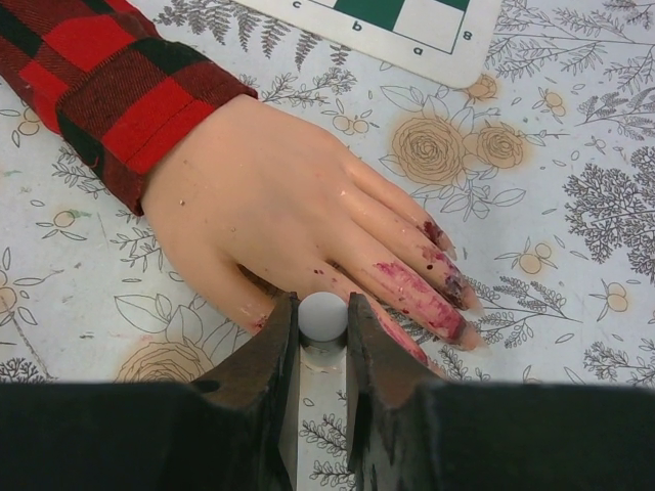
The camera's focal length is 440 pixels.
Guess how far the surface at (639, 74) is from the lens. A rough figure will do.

It's 28 centimeters away.

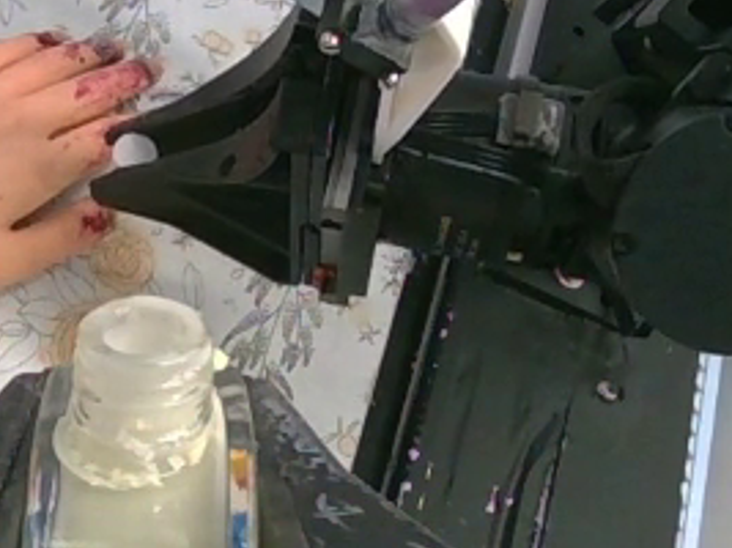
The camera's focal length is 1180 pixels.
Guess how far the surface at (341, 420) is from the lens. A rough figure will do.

It's 48 centimeters away.

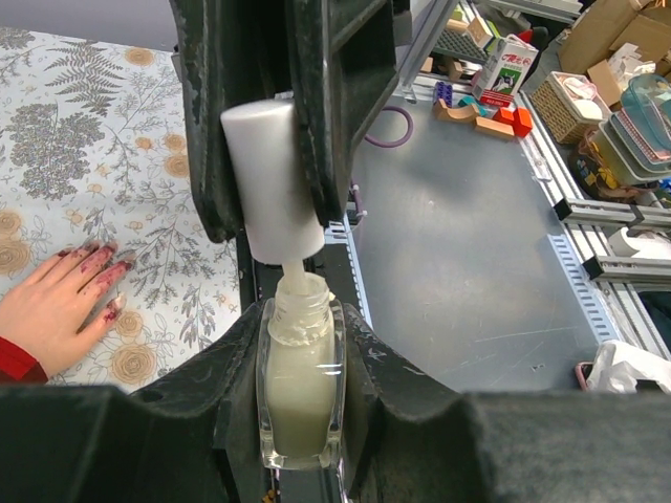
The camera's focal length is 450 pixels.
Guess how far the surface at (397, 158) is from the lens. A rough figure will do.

It's 71 centimeters away.

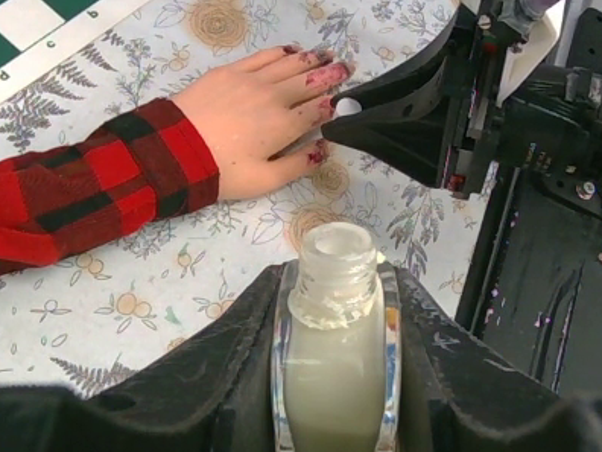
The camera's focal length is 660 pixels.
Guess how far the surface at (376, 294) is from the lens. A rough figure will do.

It's 11 centimeters away.

